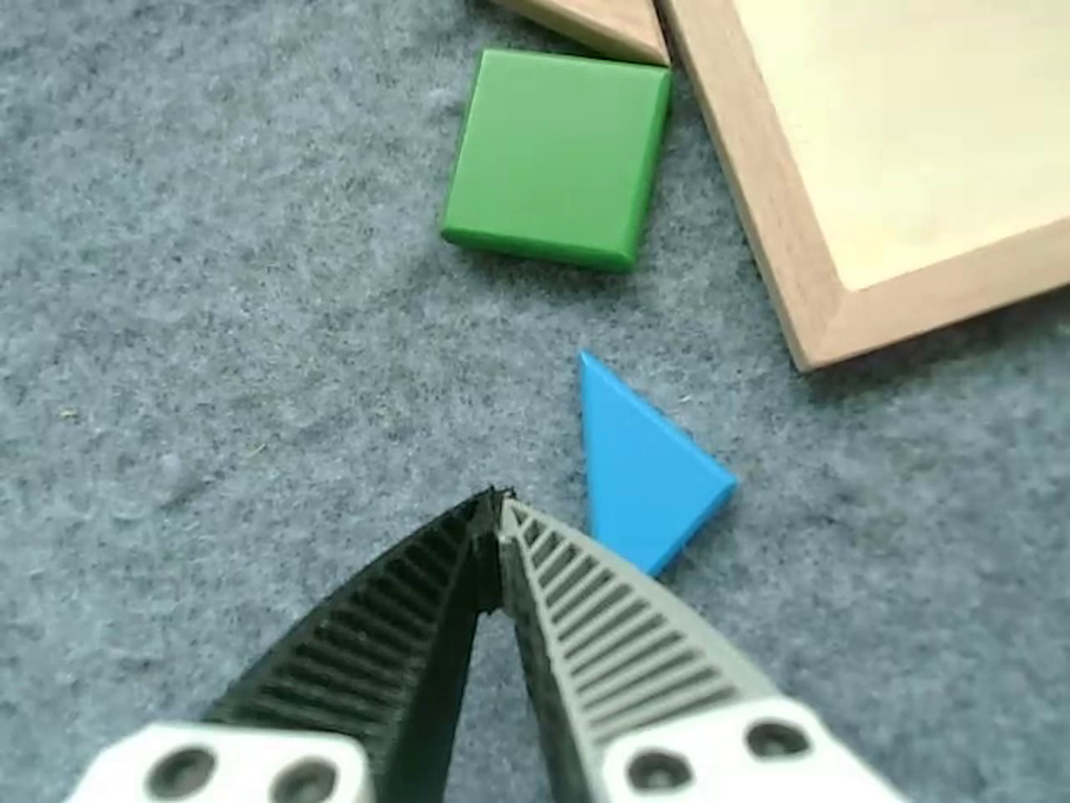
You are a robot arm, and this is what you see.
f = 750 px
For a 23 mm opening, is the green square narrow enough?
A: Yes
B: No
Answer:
B
